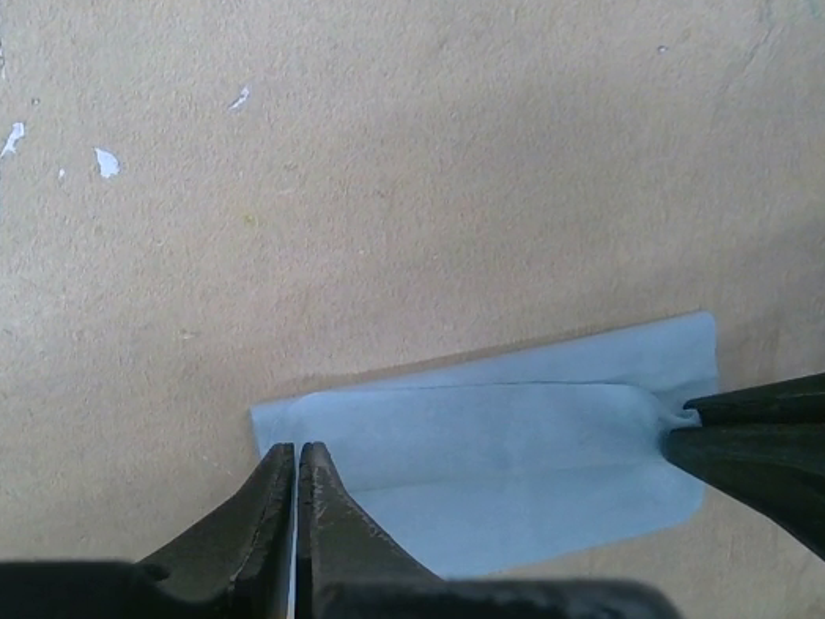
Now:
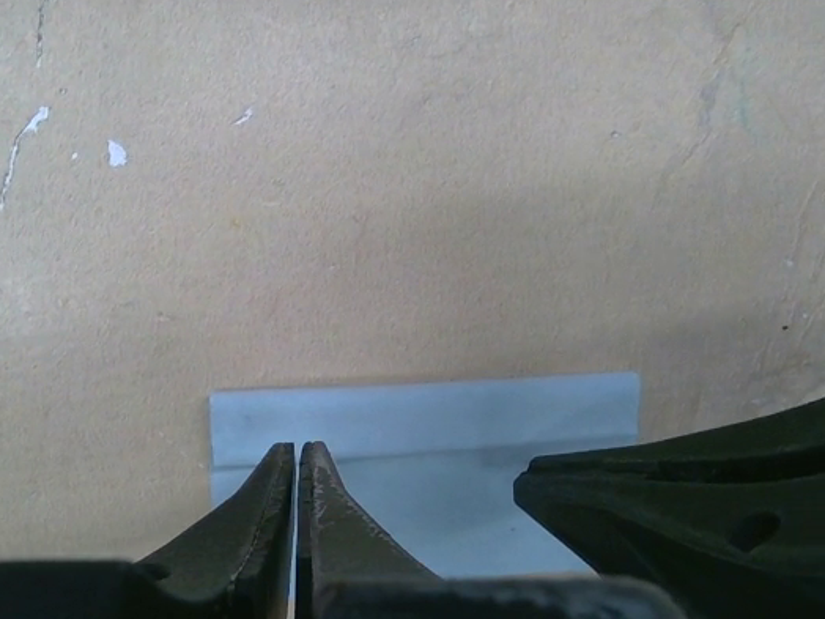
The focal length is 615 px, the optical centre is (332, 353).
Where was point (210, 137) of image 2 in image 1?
[206, 127]
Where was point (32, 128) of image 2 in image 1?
[10, 149]
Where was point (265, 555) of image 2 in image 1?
on the gripper
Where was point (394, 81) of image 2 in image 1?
[403, 28]
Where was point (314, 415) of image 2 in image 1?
[359, 412]
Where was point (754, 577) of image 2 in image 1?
out of view
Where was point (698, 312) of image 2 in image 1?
[771, 238]
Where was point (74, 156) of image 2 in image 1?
[62, 173]
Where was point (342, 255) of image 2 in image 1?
[371, 237]
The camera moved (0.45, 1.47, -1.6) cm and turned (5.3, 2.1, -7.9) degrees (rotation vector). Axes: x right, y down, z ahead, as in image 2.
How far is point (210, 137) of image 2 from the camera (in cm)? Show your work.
Match in image 1: (206, 127)
Lens distortion: small
Corrected for the turn = (206, 127) rotated by (-5.3, -2.1, 7.9) degrees = (214, 172)
Disparity in y = 172 − 137 = 35 px
Pixels from centre = 172 − 353 = -181 px
Depth = (focal length × move down − pixels from centre × move ahead) ÷ disparity = (615 × 1.47 − (-181) × (-1.6)) ÷ 35 = (904.05 − 289.6) ÷ 35 = 614.45 ÷ 35 = 17.6 cm
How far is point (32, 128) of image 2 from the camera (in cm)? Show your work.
Match in image 1: (10, 149)
Lens distortion: small
Corrected for the turn = (10, 149) rotated by (-5.3, -2.1, 7.9) degrees = (18, 164)
Disparity in y = 164 − 128 = 36 px
Pixels from centre = 164 − 353 = -189 px
Depth = (focal length × move down − pixels from centre × move ahead) ÷ disparity = (615 × 1.47 − (-189) × (-1.6)) ÷ 36 = (904.05 − 302.4) ÷ 36 = 601.65 ÷ 36 = 16.7 cm
